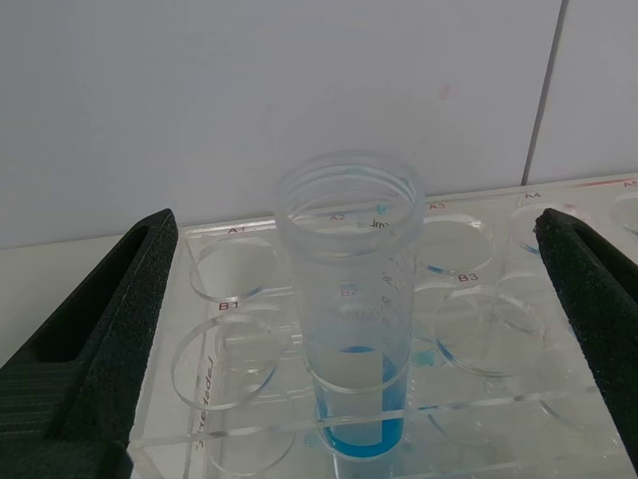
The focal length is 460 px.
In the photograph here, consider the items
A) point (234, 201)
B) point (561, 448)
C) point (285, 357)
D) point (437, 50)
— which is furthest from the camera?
point (234, 201)

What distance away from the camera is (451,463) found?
162 millimetres

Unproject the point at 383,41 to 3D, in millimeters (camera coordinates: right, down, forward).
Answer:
(31, -97, 222)

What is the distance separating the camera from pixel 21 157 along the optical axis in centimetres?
25.0

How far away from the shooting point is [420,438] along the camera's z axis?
166 millimetres

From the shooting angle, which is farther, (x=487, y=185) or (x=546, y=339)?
(x=487, y=185)

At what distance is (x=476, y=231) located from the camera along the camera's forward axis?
0.240m

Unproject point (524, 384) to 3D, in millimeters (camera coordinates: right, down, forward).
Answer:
(78, 55, 173)

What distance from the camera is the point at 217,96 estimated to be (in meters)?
0.235

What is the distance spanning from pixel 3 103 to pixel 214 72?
4.29 inches

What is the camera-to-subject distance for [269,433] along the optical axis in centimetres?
17.2

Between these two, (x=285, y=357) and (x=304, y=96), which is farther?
(x=304, y=96)

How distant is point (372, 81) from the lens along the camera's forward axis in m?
0.235

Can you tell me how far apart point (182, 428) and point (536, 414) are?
0.447 feet

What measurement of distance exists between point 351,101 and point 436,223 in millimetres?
80

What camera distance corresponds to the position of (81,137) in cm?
24.5

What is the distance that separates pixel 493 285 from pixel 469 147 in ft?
0.305
